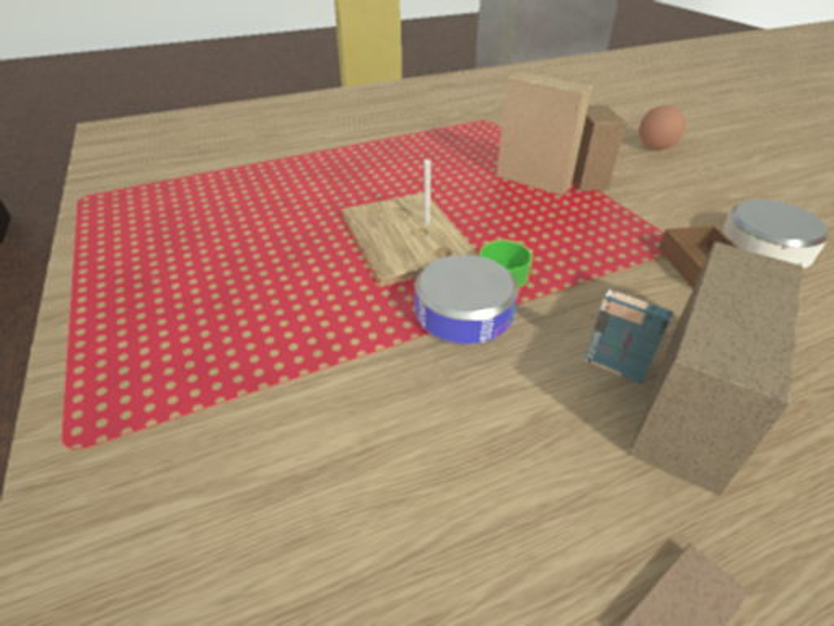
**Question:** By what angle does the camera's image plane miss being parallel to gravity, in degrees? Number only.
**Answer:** 41

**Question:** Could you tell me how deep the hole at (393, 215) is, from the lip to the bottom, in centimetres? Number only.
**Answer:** 0.3

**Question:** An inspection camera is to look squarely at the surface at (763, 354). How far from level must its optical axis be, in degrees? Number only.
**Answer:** 90

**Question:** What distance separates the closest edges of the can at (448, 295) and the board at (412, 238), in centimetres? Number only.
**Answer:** 2.0

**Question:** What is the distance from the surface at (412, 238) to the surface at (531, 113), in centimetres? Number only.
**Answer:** 20.4

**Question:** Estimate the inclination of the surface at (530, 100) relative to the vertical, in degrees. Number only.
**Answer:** 0

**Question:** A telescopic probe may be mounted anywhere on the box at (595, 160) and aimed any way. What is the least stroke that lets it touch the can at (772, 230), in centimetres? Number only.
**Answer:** 13.3

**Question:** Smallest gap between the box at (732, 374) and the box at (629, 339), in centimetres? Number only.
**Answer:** 0.8

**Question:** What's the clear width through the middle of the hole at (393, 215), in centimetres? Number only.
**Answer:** 3.6

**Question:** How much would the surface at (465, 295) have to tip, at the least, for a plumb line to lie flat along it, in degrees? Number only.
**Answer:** 90

